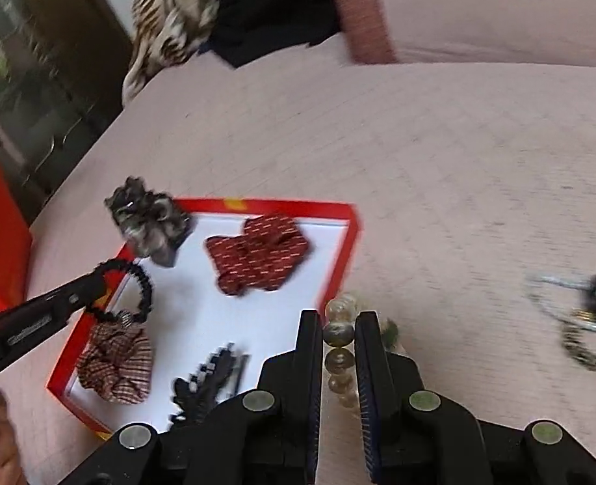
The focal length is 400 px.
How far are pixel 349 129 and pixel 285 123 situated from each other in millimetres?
105

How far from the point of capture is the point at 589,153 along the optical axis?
0.299 m

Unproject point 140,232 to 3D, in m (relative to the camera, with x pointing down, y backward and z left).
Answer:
(-0.008, -0.383, 0.160)

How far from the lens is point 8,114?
2.916 ft

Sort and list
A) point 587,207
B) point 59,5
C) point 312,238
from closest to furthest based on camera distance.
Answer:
point 587,207
point 312,238
point 59,5

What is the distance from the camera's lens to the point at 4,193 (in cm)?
54.3

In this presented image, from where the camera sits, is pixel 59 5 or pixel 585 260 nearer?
pixel 585 260

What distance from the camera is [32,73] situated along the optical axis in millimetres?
916

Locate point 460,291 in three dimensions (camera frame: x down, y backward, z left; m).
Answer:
(0.039, -0.285, -0.123)

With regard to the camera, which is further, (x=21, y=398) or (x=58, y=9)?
(x=58, y=9)

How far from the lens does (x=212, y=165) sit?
533 mm

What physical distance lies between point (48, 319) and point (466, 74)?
1.679 ft

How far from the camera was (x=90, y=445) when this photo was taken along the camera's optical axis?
31.8 centimetres

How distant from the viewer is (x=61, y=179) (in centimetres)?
106.5

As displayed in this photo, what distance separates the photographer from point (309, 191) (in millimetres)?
423

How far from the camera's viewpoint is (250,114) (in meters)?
0.578

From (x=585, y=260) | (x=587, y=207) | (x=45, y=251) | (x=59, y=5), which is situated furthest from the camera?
(x=59, y=5)

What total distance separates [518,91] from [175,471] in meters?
0.481

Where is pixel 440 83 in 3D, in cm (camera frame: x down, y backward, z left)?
(-20.3, -45.8, -18.0)

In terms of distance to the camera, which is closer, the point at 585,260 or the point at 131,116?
the point at 585,260

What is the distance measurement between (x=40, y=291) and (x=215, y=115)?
0.396 metres

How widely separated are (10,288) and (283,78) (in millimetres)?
549

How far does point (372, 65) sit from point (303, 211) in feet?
1.042
